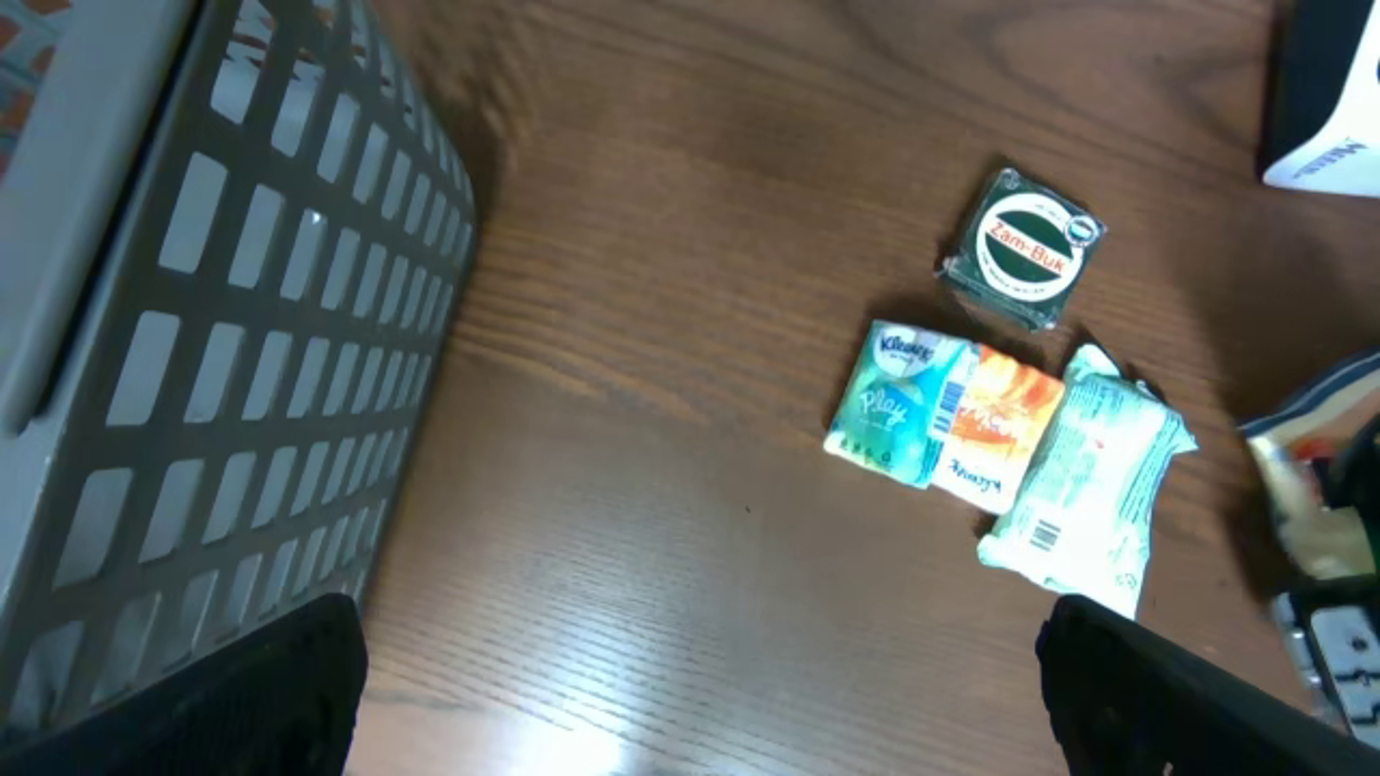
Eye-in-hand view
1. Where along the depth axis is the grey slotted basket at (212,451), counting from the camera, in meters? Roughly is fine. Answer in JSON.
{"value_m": 0.19}
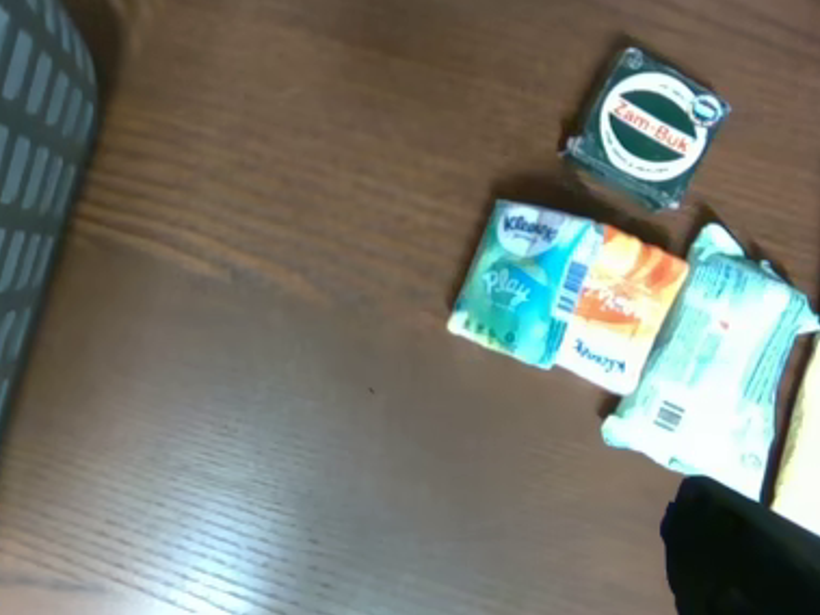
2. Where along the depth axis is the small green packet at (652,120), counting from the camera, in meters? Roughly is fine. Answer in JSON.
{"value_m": 0.36}
